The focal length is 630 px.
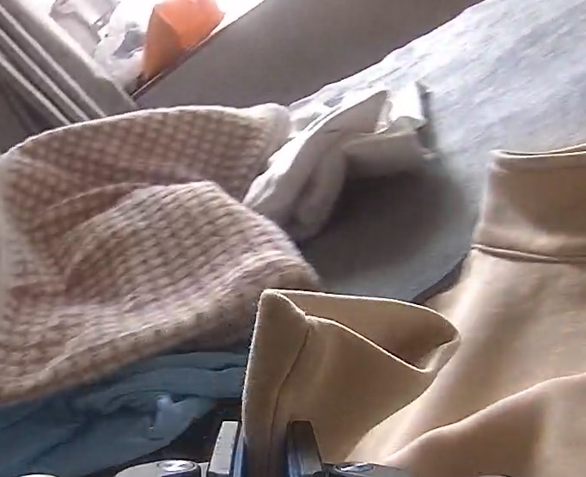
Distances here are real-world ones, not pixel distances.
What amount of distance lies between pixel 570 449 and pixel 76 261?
0.386 m

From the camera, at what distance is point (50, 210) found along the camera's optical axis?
521mm

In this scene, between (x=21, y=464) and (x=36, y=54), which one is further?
(x=36, y=54)

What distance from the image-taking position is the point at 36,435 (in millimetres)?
392

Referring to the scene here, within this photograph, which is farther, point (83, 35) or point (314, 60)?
point (83, 35)

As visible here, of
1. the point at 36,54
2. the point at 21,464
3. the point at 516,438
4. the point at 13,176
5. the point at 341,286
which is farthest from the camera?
the point at 36,54

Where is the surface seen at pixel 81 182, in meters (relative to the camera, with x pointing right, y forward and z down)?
(-0.192, 0.561, -0.052)

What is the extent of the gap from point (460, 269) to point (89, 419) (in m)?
0.255

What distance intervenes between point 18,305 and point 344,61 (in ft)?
4.126

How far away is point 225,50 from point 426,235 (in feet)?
4.383

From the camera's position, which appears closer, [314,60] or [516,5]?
[516,5]

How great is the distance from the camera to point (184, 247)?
0.457 metres

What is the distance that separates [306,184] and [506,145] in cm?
15.9

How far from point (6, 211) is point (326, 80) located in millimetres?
1201

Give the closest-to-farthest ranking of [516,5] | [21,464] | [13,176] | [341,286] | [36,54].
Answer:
[21,464] → [341,286] → [13,176] → [516,5] → [36,54]

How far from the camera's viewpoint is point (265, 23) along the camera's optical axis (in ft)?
5.168

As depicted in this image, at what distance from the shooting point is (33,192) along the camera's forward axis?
526 mm

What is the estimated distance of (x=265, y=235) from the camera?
1.460 ft

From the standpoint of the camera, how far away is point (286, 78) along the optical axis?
1.618 m

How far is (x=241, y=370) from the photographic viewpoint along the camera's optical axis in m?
0.387

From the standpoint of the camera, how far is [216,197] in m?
0.482

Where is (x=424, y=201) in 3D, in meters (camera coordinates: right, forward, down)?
(0.095, 0.458, -0.027)

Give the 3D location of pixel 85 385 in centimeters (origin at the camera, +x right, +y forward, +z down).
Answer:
(-13.4, 39.3, 9.4)
